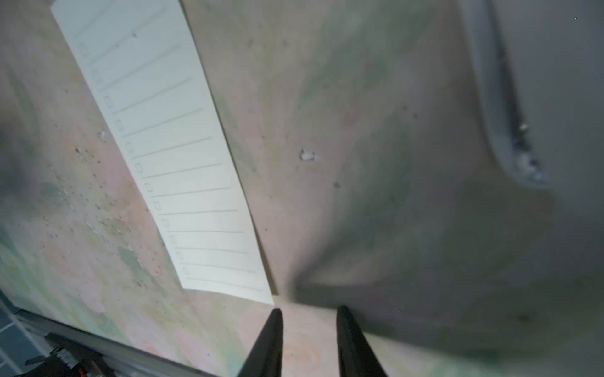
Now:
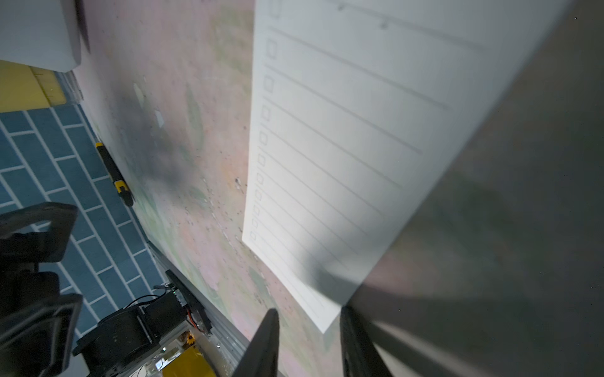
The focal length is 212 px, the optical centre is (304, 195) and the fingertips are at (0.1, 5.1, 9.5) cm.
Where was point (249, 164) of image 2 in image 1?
[82, 125]
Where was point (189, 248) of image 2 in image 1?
[62, 274]
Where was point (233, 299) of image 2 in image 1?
[120, 308]
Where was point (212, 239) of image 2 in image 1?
[79, 240]
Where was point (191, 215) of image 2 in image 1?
[51, 224]
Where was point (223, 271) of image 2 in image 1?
[101, 275]
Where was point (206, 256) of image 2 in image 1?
[81, 271]
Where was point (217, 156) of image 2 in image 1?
[54, 132]
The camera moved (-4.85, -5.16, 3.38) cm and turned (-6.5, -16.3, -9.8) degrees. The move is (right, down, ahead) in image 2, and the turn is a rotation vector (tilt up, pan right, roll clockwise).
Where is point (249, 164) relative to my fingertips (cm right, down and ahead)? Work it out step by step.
In image 1: (82, 125)
Lens distortion: small
With the camera's turn undone = (82, 125) rotated by (6.5, 16.3, 9.8) degrees = (188, 88)
Shift in y = 88 - 164 = -76 px
Pixels from centre = 88 - 195 = -107 px
Depth = (focal length * move down - pixels from centre * move ahead) / shift = (212 * (-5.16) - (-107) * 3.38) / (-76) = (-1093.92 - (-361.66)) / (-76) = -732.26 / (-76) = 9.6 cm
Right of the camera = (x - centre x) * depth / focal length = (249 - 304) * 9.6 / 212 = -2.5 cm
Down from the camera = (y - centre y) * depth / focal length = (164 - 195) * 9.6 / 212 = -1.4 cm
Offset = (right, down, depth) - fingertips = (-2.5, -1.4, 9.6) - (0.1, 5.1, 9.5) = (-2.6, -6.5, 0.1) cm
Between the fingers? no
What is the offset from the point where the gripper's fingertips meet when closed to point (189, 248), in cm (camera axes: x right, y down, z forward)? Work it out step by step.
In image 1: (62, 274)
Lens distortion: small
With the camera's turn undone = (62, 274) rotated by (6.5, 16.3, 9.8) degrees = (167, 206)
Shift in y = 206 - 248 = -42 px
Pixels from centre = 206 - 195 = 11 px
Depth = (focal length * move down - pixels from centre * move ahead) / shift = (212 * (-5.16) - 11 * 3.38) / (-42) = (-1093.92 - 37.18) / (-42) = -1131.1 / (-42) = 26.9 cm
Right of the camera ≈ -14.7 cm
Down from the camera ≈ 6.2 cm
Offset = (right, down, depth) - fingertips = (-14.7, 6.2, 26.9) - (0.1, 5.1, 9.5) = (-14.8, 1.1, 17.4) cm
Between the fingers? no
